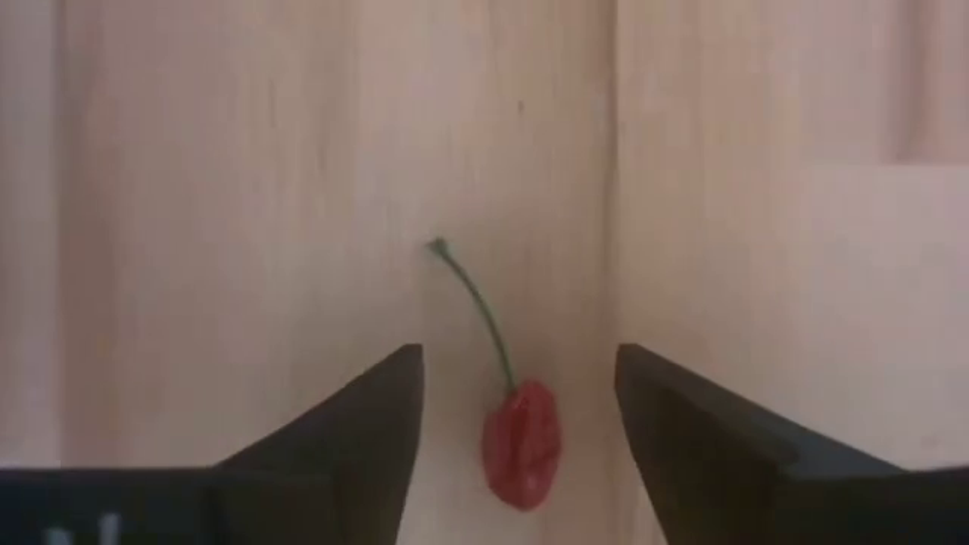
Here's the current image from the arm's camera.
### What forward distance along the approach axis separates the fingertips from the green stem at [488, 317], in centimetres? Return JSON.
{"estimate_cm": 1.5}

